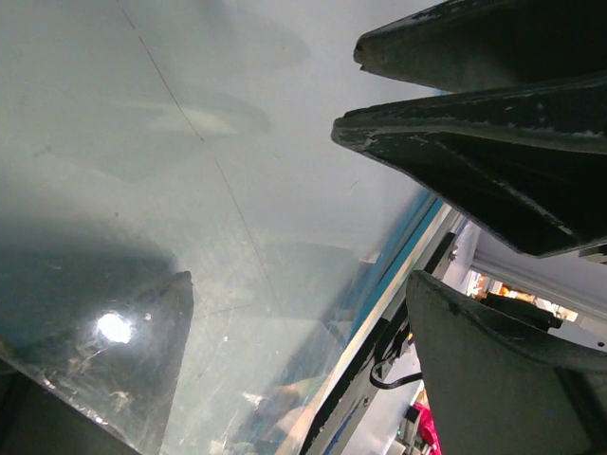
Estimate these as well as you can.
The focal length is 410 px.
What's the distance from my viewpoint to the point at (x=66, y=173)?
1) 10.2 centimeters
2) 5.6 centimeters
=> 1) 10.2 centimeters
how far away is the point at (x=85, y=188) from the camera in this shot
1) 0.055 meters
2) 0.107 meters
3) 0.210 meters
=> 2) 0.107 meters
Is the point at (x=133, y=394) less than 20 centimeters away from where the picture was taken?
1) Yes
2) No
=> 1) Yes
